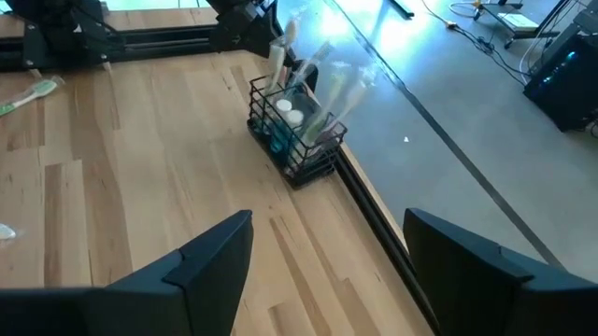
Q: Give me the range from the camera to the surface at [124, 225].
A) 77.5 cm
B) 39.3 cm
A: B
Q: Could you estimate how far the surface at [277, 40] is from the camera?
A) 19.4 cm
B) 38.0 cm
A: B
Q: Estimate the camera's range to the surface at [582, 190].
A) 113.1 cm
B) 184.4 cm
A: B
Q: depth from camera for the surface at [508, 305]
A) 19.3 cm
B) 3.4 cm
C) 6.0 cm
D) 10.8 cm
A: C
Q: Could you work out the distance between the surface at [337, 129] and the surface at [448, 152]?
A) 110.4 cm
B) 73.5 cm
C) 249.0 cm
D) 165.8 cm
A: D
Q: Quick one: depth of the surface at [89, 85]?
A) 36.7 cm
B) 107.0 cm
C) 74.9 cm
D) 52.4 cm
A: D
Q: Which is nearer to us in this shot, the surface at [448, 152] or the surface at [337, 129]?
A) the surface at [337, 129]
B) the surface at [448, 152]
A: A
